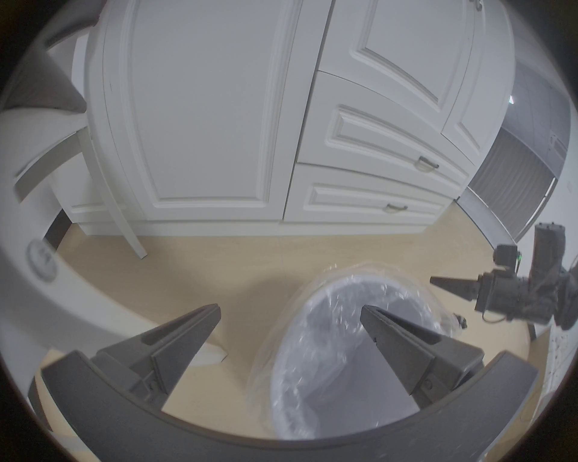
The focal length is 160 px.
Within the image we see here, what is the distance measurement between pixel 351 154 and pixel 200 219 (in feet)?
1.38

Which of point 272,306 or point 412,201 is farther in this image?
point 412,201

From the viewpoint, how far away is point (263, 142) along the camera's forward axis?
279 millimetres

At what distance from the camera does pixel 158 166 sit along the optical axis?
26.2cm

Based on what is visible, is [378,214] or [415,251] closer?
[378,214]

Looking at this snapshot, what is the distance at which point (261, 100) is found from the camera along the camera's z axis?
0.22m

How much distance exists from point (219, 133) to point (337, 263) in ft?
1.55

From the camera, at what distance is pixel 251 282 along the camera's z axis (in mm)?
397

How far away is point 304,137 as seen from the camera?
0.28 m

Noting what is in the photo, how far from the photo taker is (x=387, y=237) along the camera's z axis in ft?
2.04

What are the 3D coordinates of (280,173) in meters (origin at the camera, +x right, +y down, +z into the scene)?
(-0.019, -0.131, 0.339)

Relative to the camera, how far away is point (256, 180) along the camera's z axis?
34.3 cm

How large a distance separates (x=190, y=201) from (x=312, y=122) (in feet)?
1.10

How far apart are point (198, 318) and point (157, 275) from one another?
1.401ft

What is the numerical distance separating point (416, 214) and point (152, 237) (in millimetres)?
1016

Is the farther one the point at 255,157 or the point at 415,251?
the point at 415,251

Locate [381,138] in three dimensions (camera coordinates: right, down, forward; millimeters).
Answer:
(211, -214, 290)

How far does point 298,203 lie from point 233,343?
0.38 meters

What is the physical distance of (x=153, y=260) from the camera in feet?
1.21

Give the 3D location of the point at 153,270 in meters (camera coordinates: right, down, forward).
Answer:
(-0.383, 0.112, 0.350)

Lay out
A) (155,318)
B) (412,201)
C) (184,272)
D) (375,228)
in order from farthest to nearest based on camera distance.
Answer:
(375,228) > (412,201) > (184,272) > (155,318)

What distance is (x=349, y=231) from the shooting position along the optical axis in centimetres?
56.5

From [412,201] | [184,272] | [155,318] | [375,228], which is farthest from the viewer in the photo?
[375,228]
